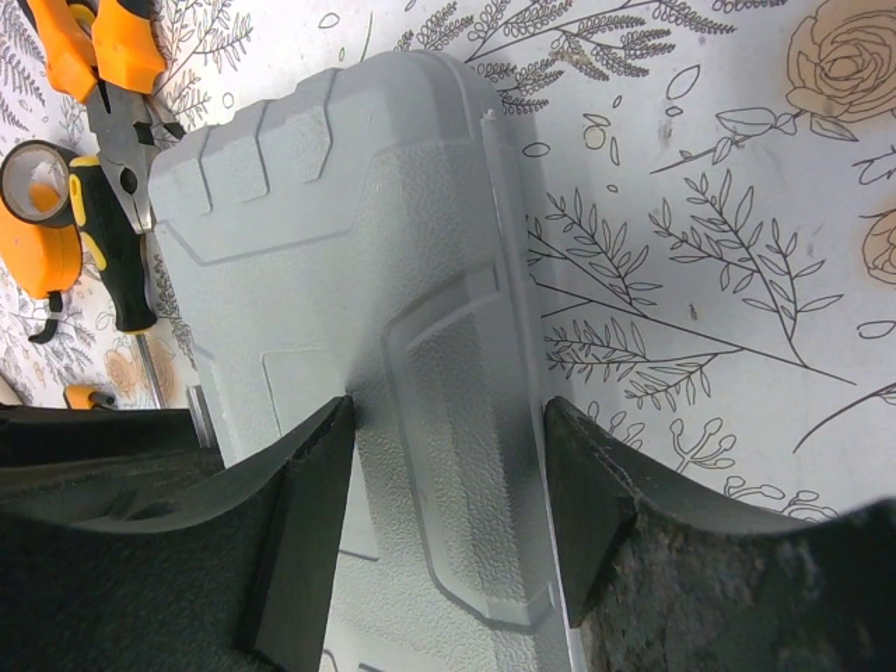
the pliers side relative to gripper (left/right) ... Left
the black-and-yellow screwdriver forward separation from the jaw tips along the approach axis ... 11 cm
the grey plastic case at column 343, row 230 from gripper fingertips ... 6 cm
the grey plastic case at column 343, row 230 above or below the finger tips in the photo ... Above
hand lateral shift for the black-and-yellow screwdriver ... 16 cm to the left
